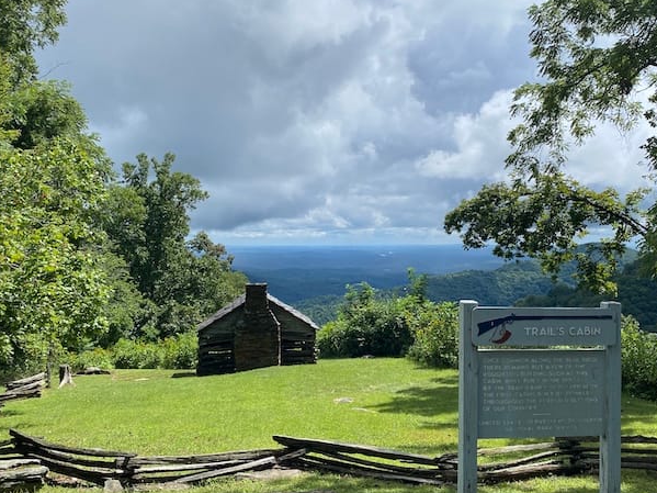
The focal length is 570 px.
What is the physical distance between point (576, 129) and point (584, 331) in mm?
12420

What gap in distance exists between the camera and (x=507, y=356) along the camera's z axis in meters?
5.75

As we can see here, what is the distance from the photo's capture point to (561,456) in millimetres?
8510

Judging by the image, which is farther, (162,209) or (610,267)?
(162,209)

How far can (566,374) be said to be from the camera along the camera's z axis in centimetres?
581

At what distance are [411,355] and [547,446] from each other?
18.7 meters

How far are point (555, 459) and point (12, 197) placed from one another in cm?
1366

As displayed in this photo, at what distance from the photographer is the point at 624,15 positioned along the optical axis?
12.3m

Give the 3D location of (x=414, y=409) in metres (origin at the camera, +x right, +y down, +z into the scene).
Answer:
(2.25, 4.26, 14.84)

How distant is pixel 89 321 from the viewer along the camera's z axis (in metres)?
14.6

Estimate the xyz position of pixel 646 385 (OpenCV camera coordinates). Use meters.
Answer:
(9.31, 4.08, 16.20)

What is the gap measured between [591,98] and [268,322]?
17.9 meters

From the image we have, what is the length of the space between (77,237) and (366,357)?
17.3m

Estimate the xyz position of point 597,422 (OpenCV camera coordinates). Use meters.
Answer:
(2.82, 1.84, 5.84)

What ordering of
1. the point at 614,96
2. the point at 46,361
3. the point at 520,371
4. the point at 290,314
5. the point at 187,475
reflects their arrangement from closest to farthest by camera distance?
the point at 520,371
the point at 187,475
the point at 614,96
the point at 46,361
the point at 290,314

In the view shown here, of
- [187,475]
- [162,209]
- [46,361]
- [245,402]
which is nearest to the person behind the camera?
[187,475]

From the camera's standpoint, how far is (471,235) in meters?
19.3

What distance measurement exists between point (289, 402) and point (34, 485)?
888 cm

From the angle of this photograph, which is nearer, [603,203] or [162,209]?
[603,203]

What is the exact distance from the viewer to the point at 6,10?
24.4 meters

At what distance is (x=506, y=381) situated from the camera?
5.74 m

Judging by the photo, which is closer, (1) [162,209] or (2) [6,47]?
(2) [6,47]

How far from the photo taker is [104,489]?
8160mm
